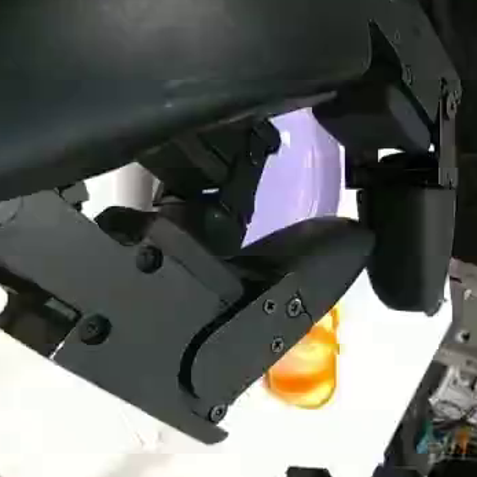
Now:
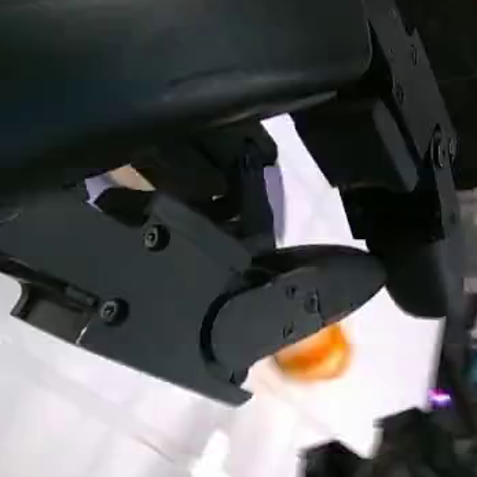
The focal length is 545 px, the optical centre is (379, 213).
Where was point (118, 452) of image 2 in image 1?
[103, 413]
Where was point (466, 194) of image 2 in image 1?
[476, 268]
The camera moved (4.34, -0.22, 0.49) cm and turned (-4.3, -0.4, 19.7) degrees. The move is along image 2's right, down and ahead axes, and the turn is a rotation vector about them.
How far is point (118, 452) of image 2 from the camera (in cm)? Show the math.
Same point in image 1: (103, 413)
Lens distortion: too large to triangulate
Depth by eye ≈ 33.7 cm
